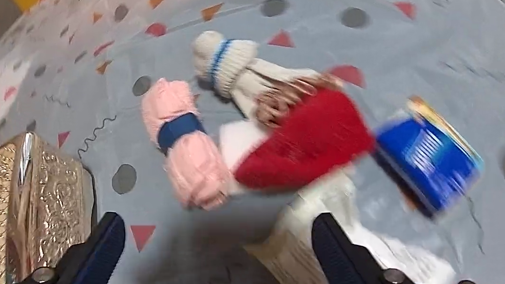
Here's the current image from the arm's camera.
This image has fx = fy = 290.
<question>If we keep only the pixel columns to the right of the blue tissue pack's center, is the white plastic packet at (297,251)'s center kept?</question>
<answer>No.</answer>
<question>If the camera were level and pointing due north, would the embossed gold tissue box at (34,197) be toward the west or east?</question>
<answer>West.</answer>
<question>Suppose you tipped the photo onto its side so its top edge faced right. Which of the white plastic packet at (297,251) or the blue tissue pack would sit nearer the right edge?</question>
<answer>The blue tissue pack.</answer>
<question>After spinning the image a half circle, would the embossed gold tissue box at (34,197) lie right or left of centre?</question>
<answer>Right.</answer>
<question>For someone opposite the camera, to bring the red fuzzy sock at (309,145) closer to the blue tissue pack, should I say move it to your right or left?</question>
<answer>Left.</answer>
